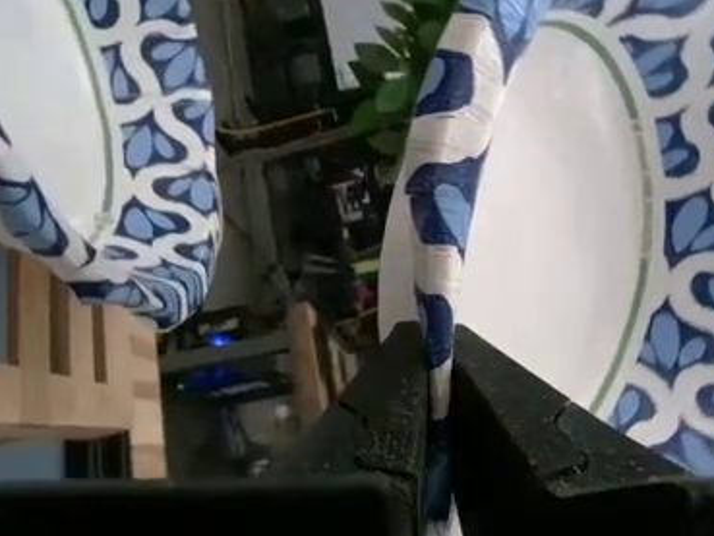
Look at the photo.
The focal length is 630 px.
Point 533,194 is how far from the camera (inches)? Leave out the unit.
6.4

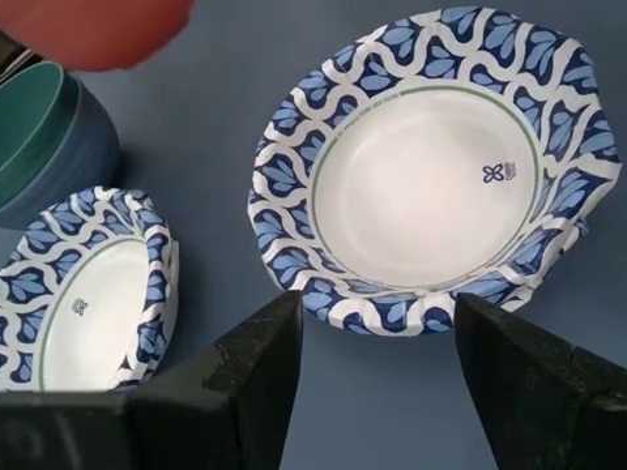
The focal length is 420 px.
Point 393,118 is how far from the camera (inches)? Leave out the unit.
10.7

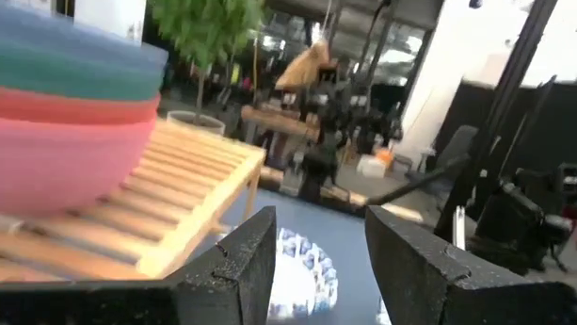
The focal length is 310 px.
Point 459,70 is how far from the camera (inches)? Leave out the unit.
154.2

